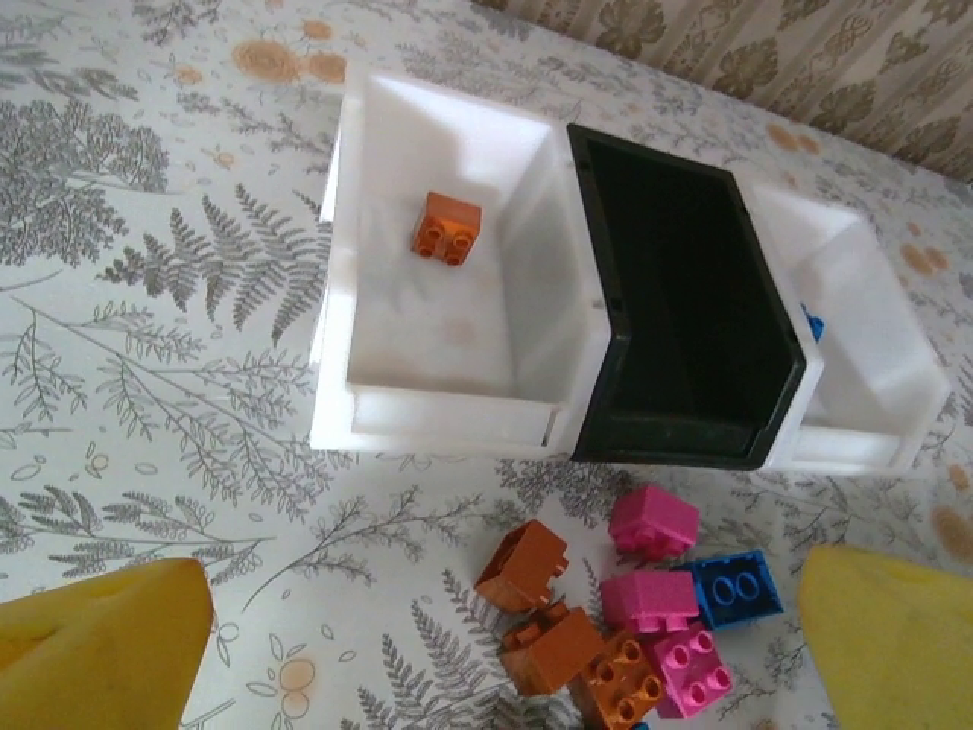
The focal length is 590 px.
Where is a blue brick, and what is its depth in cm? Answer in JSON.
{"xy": [735, 584], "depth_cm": 29.3}
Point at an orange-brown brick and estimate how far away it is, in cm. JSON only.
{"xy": [558, 639], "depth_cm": 23.6}
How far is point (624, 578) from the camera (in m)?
0.271
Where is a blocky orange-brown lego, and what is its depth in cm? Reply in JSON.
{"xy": [528, 558], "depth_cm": 24.8}
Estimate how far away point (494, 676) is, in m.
0.250
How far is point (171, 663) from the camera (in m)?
0.085
